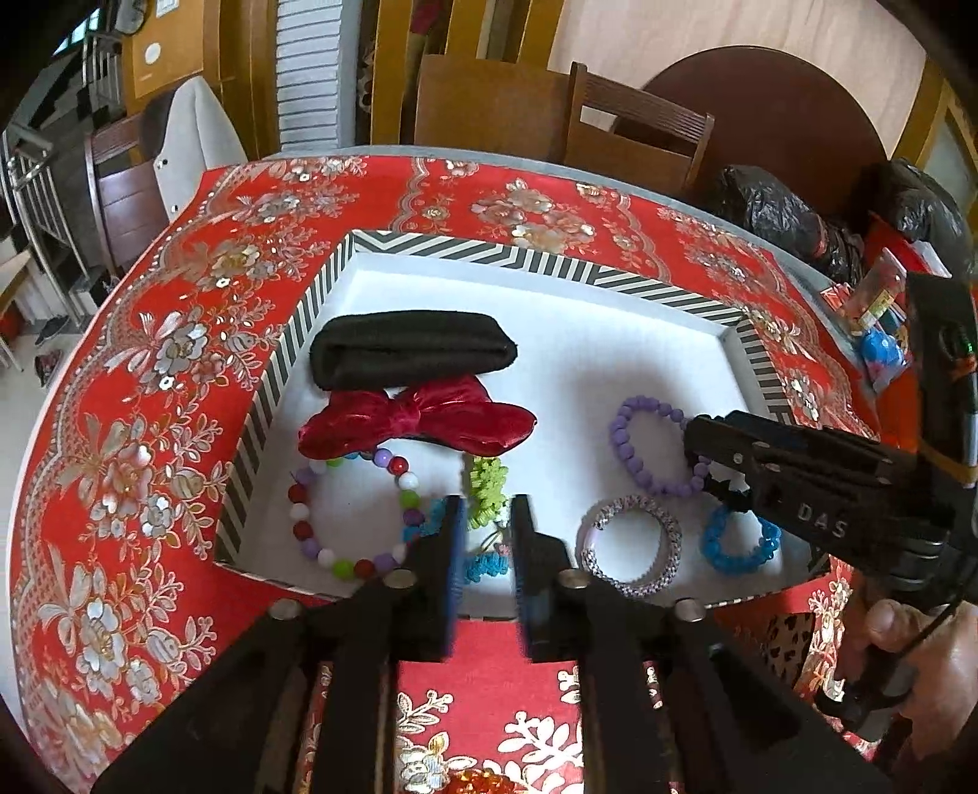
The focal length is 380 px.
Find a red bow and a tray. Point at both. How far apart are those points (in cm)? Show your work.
Red bow: at (456, 415), depth ≈ 17.7 cm
Tray: at (599, 335), depth ≈ 26.1 cm
Gap across the image ≈ 11.0 cm
Depth gap = 26.1 - 17.7 = 8.4 cm
Total distance = sqrt(gap across the image^2 + depth gap^2) = sqrt(11.0^2 + 8.4^2) = 13.8 cm
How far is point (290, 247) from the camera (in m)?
0.274
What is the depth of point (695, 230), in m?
0.433
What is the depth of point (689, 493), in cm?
19.5
